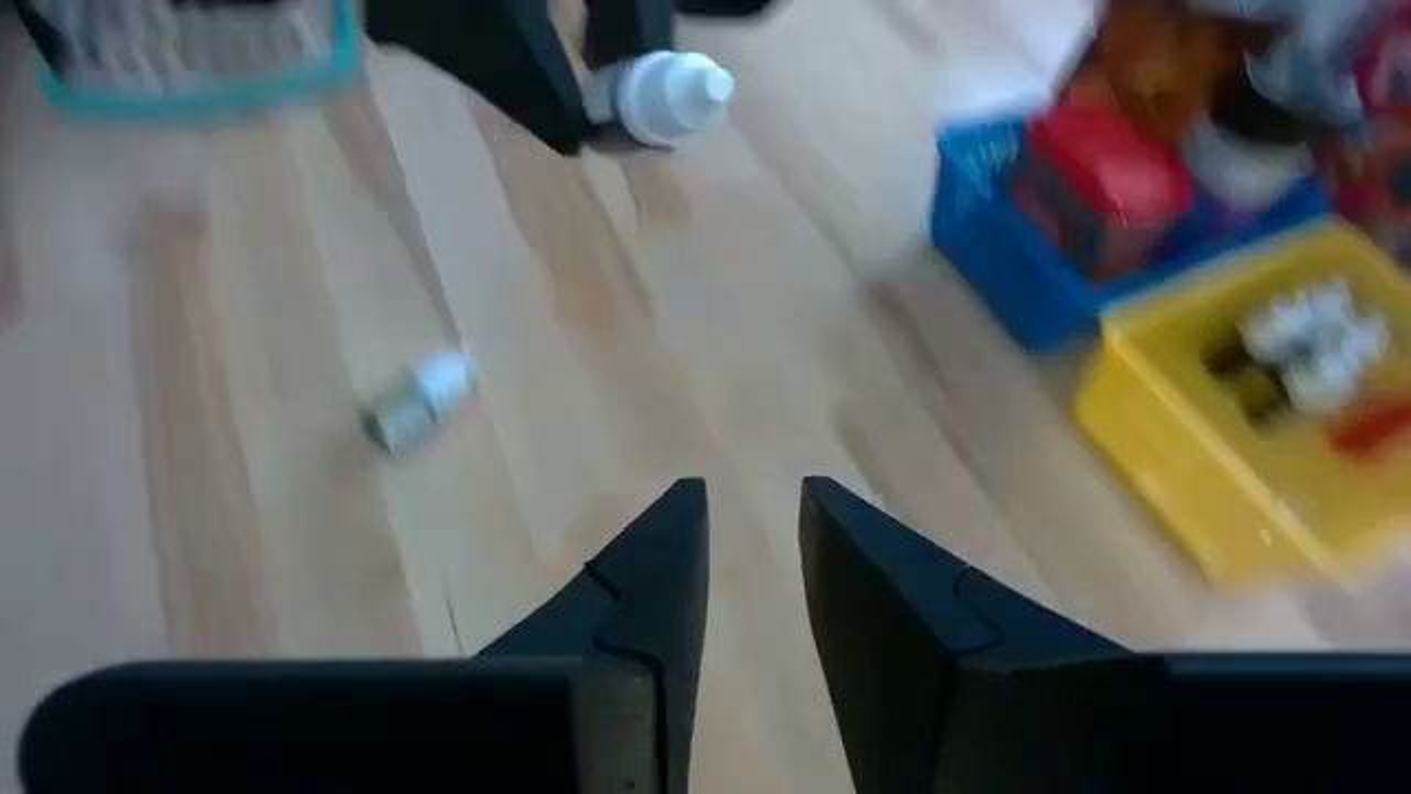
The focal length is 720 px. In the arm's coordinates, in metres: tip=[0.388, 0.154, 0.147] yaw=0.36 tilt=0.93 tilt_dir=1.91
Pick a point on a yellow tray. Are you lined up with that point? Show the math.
Yellow tray: pixel (1271, 506)
Where the gripper would land, going straight down: (720, 701)
Gap right in the picture: about 0.184 m
Gap up in the picture: about 0.055 m
Picture right, in the arm's axes = (cos(yaw), sin(yaw)) = (cos(0.36), sin(0.36)) = (0.936, 0.352)
Picture up, in the arm's axes = (-sin(yaw), cos(yaw)) = (-0.352, 0.936)
Move = gap right * picture right + gap up * picture up = 0.184 * (0.936, 0.352) + 0.055 * (-0.352, 0.936) = (0.153, 0.116) m
New position = tip + move = (0.388, 0.154) + (0.153, 0.116) = (0.541, 0.270) m
Distance to move = sqrt(0.153^2 + 0.116^2) = 0.192 m
Lined up (within 0.02 m)? 0.192 >= 0.02, so no
